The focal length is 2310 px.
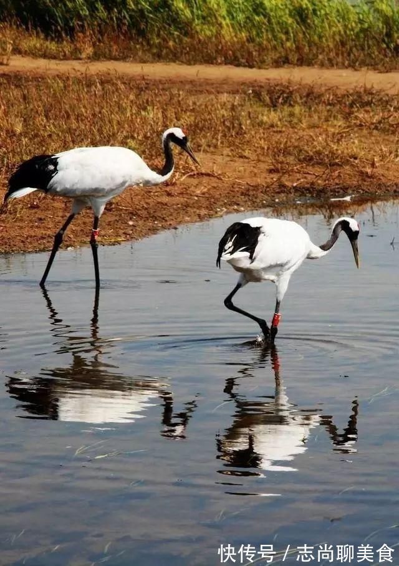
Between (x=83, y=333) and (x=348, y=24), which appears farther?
(x=348, y=24)

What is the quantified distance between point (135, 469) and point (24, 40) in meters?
31.3

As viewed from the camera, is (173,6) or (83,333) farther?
(173,6)

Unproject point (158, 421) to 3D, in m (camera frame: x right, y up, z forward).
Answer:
(-0.20, -0.66, 11.06)

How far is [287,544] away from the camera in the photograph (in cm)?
820

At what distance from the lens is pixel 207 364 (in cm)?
1327

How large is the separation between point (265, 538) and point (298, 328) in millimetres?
6783

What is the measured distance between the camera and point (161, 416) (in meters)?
11.2

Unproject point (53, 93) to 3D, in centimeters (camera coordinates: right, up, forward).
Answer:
(-190, 247, 3008)

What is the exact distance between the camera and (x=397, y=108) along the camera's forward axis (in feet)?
100

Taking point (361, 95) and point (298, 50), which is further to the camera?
point (298, 50)

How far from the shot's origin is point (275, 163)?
25.6 metres

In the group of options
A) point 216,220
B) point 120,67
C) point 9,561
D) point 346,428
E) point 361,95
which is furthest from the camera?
point 120,67

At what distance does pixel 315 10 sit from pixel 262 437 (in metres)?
30.4

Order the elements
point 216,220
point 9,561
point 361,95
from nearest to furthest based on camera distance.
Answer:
point 9,561
point 216,220
point 361,95

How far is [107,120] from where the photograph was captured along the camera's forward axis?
1033 inches

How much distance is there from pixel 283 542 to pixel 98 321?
7.26 m

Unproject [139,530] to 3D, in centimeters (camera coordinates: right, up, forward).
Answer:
(-22, -90, 840)

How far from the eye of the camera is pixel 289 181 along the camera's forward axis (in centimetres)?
2495

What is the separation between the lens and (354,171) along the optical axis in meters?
25.8

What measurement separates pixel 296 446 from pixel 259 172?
15017 millimetres

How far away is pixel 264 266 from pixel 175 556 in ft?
21.1

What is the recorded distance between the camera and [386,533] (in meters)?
8.33
